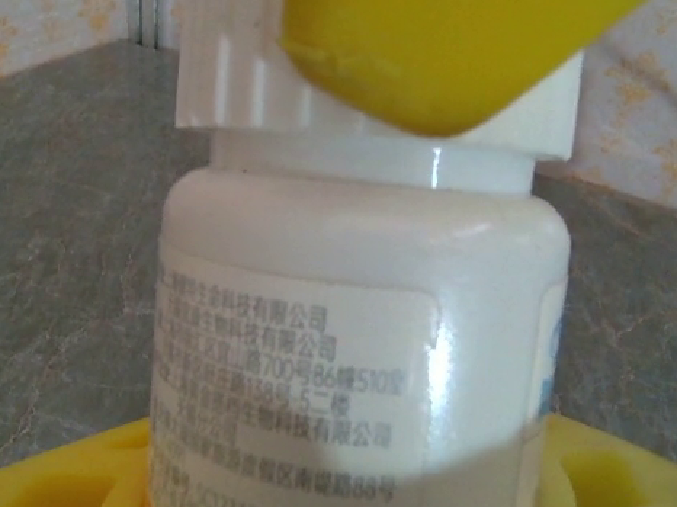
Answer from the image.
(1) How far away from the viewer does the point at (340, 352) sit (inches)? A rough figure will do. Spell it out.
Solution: Two inches.
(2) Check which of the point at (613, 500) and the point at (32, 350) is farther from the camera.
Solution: The point at (32, 350).
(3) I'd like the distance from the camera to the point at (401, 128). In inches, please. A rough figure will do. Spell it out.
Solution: Two inches.
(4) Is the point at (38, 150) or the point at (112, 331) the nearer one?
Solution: The point at (112, 331).
